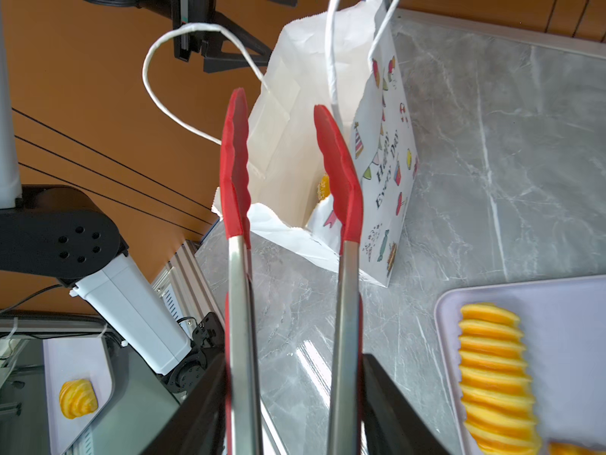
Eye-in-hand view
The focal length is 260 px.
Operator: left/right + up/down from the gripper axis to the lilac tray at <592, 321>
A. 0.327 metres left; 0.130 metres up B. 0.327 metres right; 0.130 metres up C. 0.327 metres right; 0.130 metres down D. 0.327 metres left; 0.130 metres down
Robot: C
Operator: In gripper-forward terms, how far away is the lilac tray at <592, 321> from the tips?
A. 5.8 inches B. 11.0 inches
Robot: A
